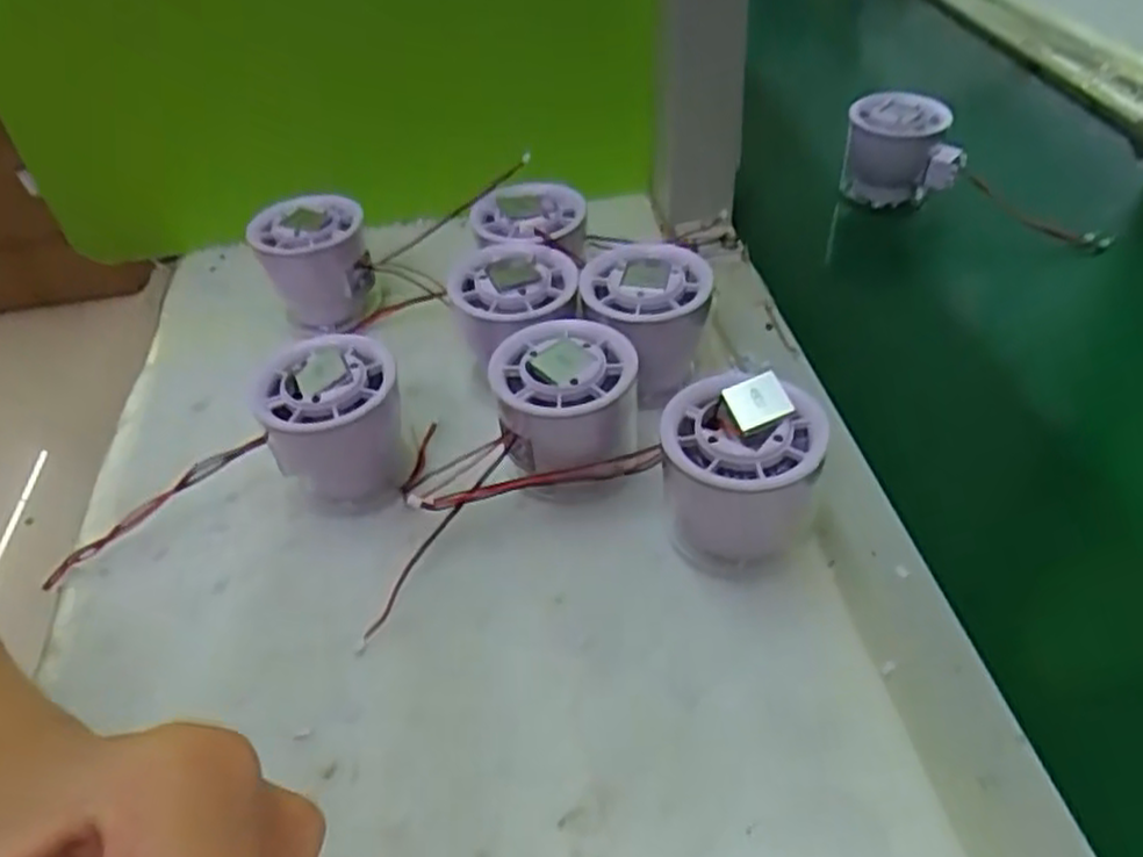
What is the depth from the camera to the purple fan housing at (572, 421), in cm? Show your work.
Opposite edges: (562, 319), (562, 501)
Physical size parallel to the image plane ≈ 7.5 cm
Size in the image = 501 − 319 = 182 px
Focal length ≈ 860 px
Distance from the camera = focal length × physical size / size in the image = 860 × 7.5 / 182 = 35.4 cm
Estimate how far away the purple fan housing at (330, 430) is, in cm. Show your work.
Opposite edges: (330, 334), (330, 503)
Physical size parallel to the image plane ≈ 7.0 cm
Size in the image = 503 − 334 = 169 px
Distance from the camera = focal length × physical size / size in the image = 860 × 7.0 / 169 = 35.6 cm
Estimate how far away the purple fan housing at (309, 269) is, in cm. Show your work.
Opposite edges: (313, 194), (313, 330)
Physical size parallel to the image plane ≈ 7.2 cm
Size in the image = 330 − 194 = 136 px
Distance from the camera = focal length × physical size / size in the image = 860 × 7.2 / 136 = 45.5 cm
